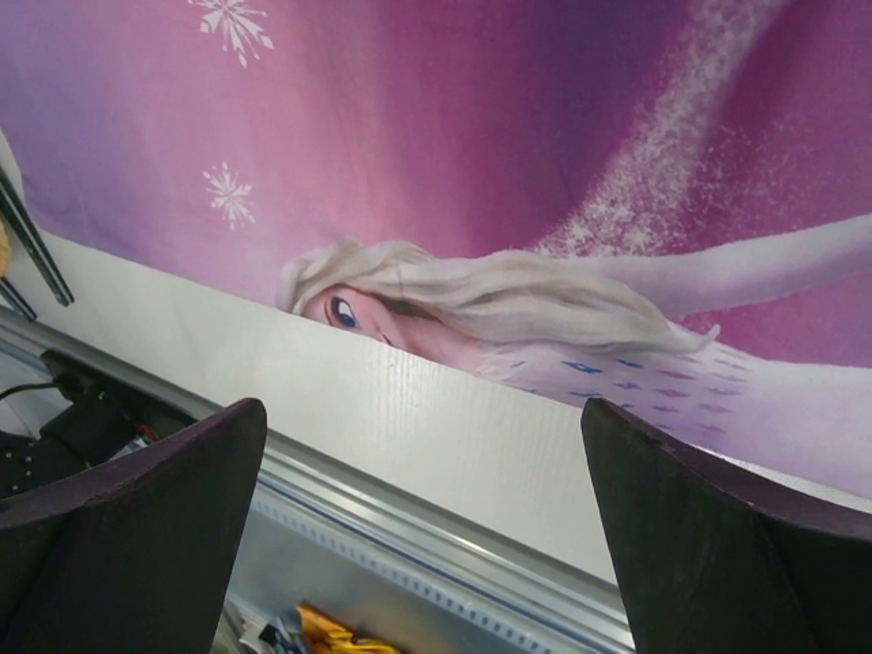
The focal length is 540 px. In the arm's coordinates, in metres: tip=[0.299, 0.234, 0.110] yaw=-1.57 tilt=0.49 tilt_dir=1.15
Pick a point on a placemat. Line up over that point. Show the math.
Placemat: at (476, 136)
Spot straight below the gripper: (527, 252)
Gap right in the image ≈ -0.024 m
Gap up in the image ≈ 0.044 m
Image right, in the arm's axes = (cos(yaw), sin(yaw)) = (cos(-1.57), sin(-1.57)) = (0.001, -1.000)
Image up, in the arm's axes = (-sin(yaw), cos(yaw)) = (1.000, 0.001)
Move = gap right × image right + gap up × image up = -0.024 × (0.001, -1.000) + 0.044 × (1.000, 0.001) = (0.044, 0.024) m
Goal = tip + move = (0.299, 0.234) + (0.044, 0.024) = (0.343, 0.258) m
Length of the move = √(0.044² + 0.024²) = 0.050 m
Lined up to begin with (within 0.02 m)? 0.050 ≥ 0.02, so no
